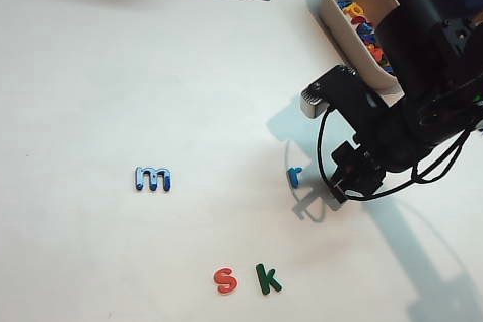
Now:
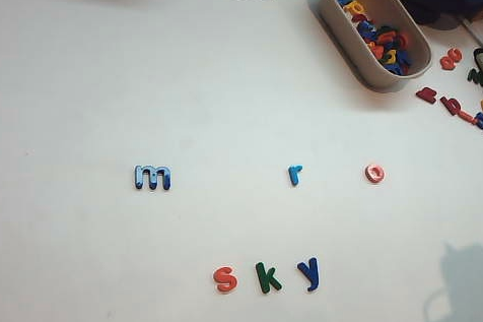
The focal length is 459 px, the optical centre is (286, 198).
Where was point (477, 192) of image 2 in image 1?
[476, 194]
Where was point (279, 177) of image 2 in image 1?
[279, 178]
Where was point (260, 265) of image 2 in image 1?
[260, 266]
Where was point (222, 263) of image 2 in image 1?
[222, 264]
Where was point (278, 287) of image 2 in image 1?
[278, 289]
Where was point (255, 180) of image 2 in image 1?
[255, 181]
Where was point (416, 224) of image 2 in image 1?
[415, 226]
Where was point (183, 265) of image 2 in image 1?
[183, 266]
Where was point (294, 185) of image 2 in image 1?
[294, 186]
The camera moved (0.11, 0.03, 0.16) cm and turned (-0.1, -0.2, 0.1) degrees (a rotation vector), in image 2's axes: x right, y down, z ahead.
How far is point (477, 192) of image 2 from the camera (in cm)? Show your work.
In image 1: (476, 194)
Lens distortion: small
Without the rotation = (476, 194) rotated by (0.1, 0.2, -0.1) degrees = (478, 193)
Parallax in x = 478 − 477 = 1 px, too small to triangulate
Depth by eye ≈ 65.2 cm
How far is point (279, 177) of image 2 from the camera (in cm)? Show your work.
In image 1: (279, 178)
Lens distortion: small
Without the rotation = (279, 178) rotated by (0.1, 0.2, -0.1) degrees = (281, 177)
Parallax in x = 281 − 279 = 2 px, too small to triangulate
Depth by eye ≈ 53.1 cm
